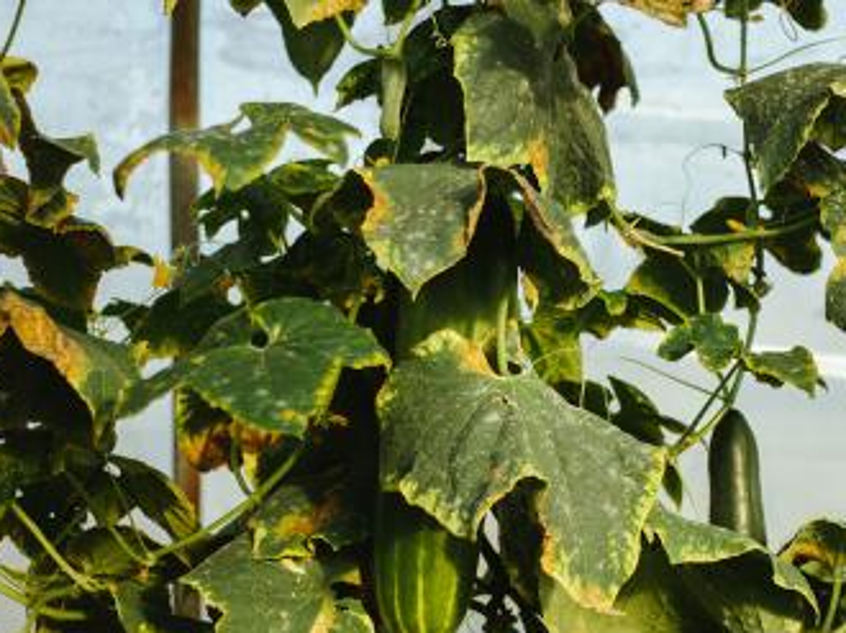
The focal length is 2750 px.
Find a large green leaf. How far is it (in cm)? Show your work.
Position in the image: (508, 449)
Opposite edges: (388, 380), (639, 547)
Apparent size = √((639 - 388)² + (547 - 380)²) = 301 px
Physical size ≈ 16.8 cm
Distance = focal length · physical size / apparent size = 2750 · 16.8 / 301 = 153.5 cm
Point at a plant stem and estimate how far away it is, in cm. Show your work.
Position in the image: (232, 511)
Opposite edges: (155, 559), (301, 454)
Apparent size = √((301 - 155)² + (559 - 454)²) = 180 px
Physical size ≈ 10.9 cm
Distance = focal length · physical size / apparent size = 2750 · 10.9 / 180 = 166.5 cm
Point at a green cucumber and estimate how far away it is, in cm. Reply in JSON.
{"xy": [419, 577], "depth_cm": 160.8}
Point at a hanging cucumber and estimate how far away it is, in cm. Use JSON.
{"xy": [403, 529], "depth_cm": 160.5}
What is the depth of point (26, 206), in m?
1.81
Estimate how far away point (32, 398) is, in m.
1.76
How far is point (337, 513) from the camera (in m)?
1.66
